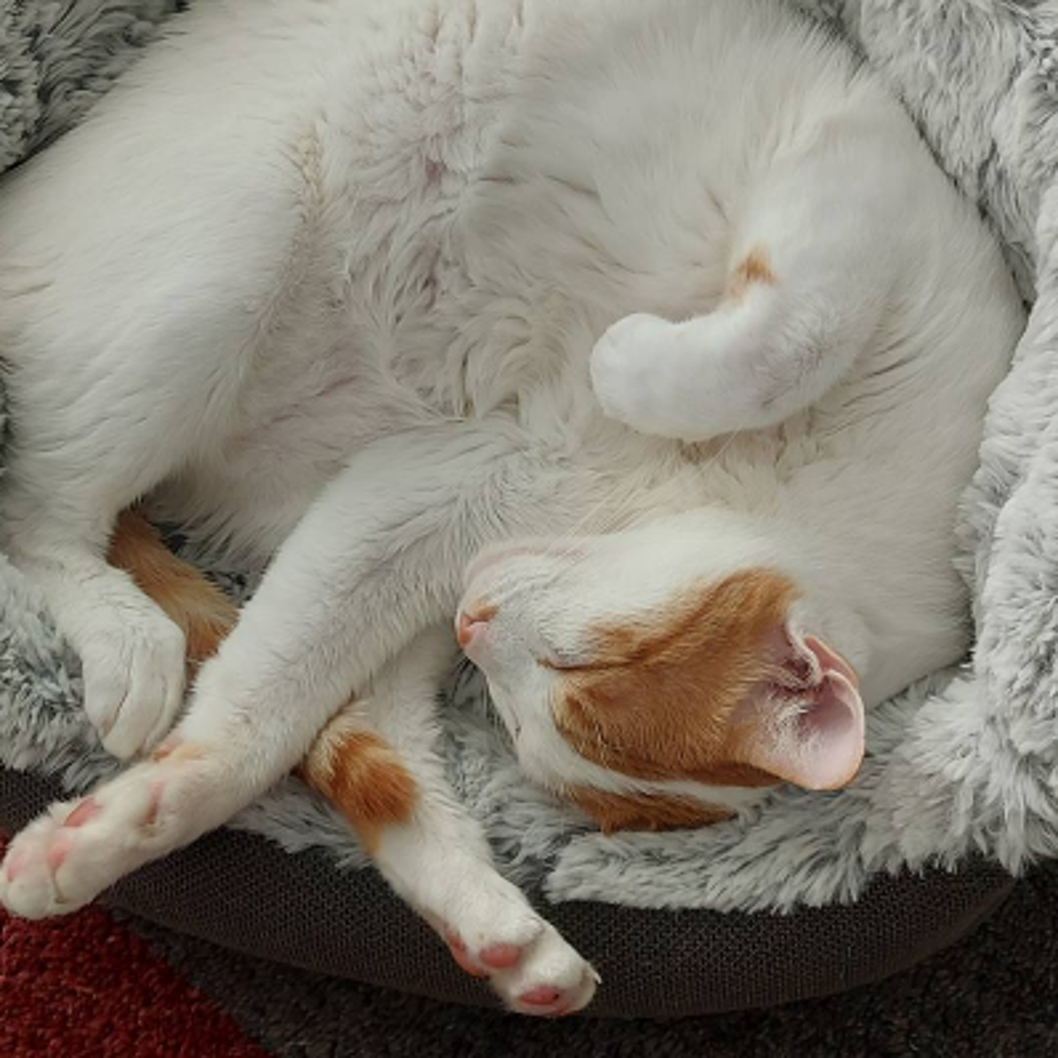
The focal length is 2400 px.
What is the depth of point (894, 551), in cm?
71.7
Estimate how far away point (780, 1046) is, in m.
0.740
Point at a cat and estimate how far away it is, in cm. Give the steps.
Pixel: (487, 402)
Edges: (46, 607), (945, 182)
Size in pixels = √((945 − 46)² + (607 − 182)²) = 994 px
Actual size ≈ 30.6 cm
Depth = focal length × actual size ÷ size in pixels = 2400 × 30.6 ÷ 994 = 73.9 cm
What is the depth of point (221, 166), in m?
0.741
